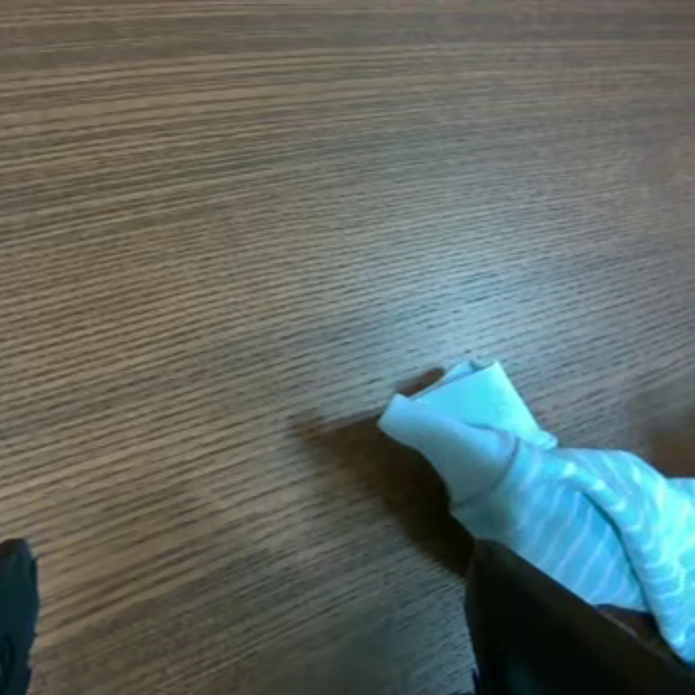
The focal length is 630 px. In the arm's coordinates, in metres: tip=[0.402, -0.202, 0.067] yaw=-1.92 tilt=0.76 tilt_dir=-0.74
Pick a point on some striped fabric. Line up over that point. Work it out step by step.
Striped fabric: at (688, 549)
Spot straight below the gripper: (152, 538)
Offset right in the picture ≈ 0.144 m
Offset up in the picture ≈ -0.003 m
Picture right, in the arm's axes = (cos(yaw), sin(yaw)) = (cos(-1.92), sin(-1.92)) = (-0.342, -0.940)
Picture up, in the arm's axes = (-sin(yaw), cos(yaw)) = (0.940, -0.342)
Move = offset right × picture right + offset up × picture up = 0.144 × (-0.342, -0.940) + (-0.003) × (0.940, -0.342) = (-0.052, -0.134) m
Target = tip + move = (0.402, -0.202) + (-0.052, -0.134) = (0.350, -0.336) m
Length of the move = √((-0.052)² + (-0.134)²) = 0.144 m
Lined up before the move (within 0.02 m)? 0.144 ≥ 0.02, so no
